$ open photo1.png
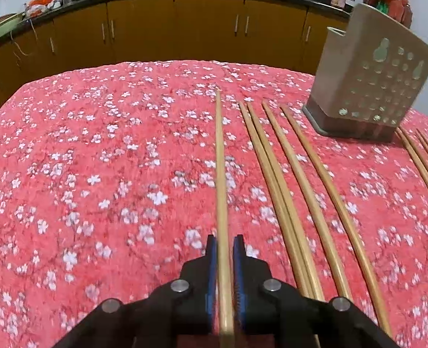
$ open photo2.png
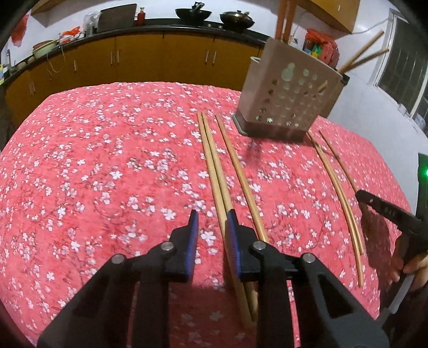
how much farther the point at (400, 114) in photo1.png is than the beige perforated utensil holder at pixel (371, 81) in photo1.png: 3.2 centimetres
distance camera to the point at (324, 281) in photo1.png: 11.4 centimetres
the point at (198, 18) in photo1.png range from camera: 102.7 centimetres
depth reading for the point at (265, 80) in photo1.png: 28.5 centimetres
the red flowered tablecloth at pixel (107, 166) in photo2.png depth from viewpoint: 15.0 centimetres
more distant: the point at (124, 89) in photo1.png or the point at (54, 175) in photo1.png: the point at (124, 89) in photo1.png
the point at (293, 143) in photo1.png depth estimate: 20.0 centimetres
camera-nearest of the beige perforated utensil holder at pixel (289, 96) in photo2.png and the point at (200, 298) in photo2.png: the point at (200, 298) in photo2.png
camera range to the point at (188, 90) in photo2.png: 29.7 centimetres
